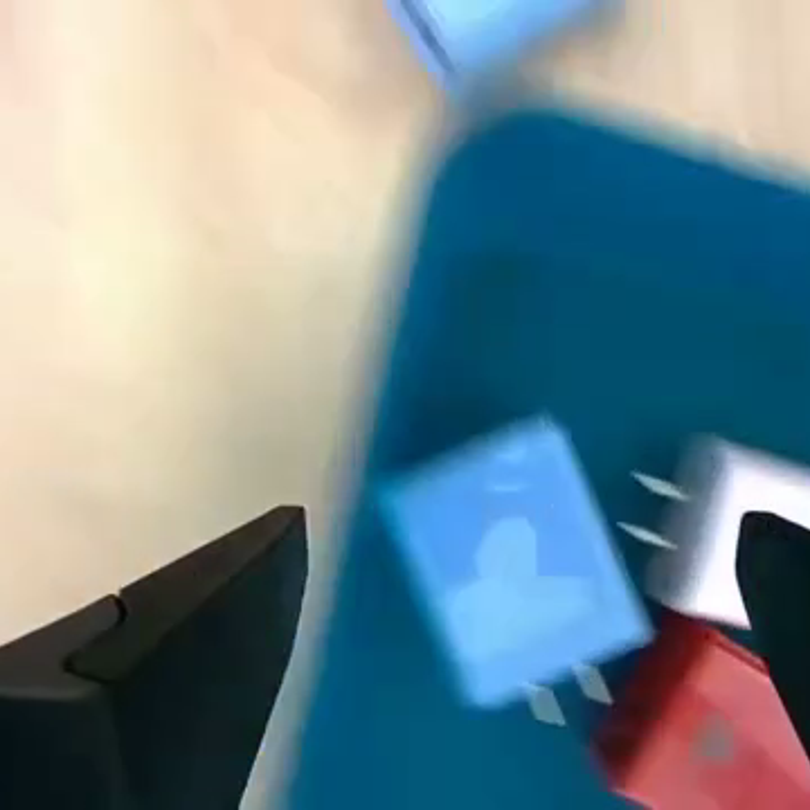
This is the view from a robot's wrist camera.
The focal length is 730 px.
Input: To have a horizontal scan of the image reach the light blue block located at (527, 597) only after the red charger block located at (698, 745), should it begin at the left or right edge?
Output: Right.
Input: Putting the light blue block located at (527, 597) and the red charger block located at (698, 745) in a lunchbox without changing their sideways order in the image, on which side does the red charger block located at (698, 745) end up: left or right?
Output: Right.
